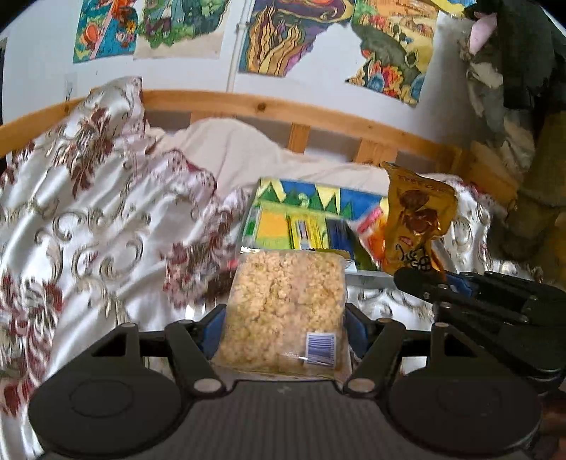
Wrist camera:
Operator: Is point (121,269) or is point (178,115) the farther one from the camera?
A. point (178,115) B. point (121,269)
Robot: A
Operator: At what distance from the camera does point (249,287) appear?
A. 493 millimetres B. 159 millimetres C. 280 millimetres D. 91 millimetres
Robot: B
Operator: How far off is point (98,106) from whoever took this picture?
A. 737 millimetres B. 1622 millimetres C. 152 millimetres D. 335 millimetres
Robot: D
